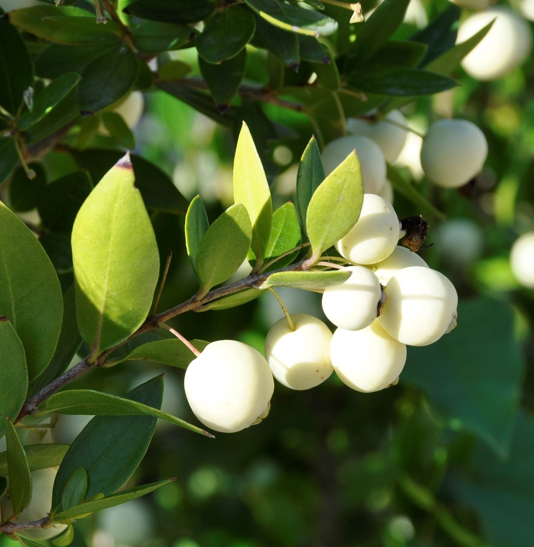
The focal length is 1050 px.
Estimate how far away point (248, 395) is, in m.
0.115
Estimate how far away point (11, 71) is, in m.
0.141
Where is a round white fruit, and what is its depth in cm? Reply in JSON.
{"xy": [229, 386], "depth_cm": 11.4}
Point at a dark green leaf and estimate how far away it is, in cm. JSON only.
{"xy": [111, 446], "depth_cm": 12.3}
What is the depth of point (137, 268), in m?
0.108
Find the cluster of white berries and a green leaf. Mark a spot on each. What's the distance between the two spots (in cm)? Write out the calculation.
Cluster of white berries: at (355, 338), depth ~ 12.0 cm
Green leaf: at (113, 260), depth ~ 10.8 cm
Offset across the image ~ 2.7 cm
Depth offset = 12.0 - 10.8 = 1.2 cm
Distance = sqrt(offset across the image**2 + depth offset**2) = sqrt(2.7**2 + 1.2**2) = 3.0 cm
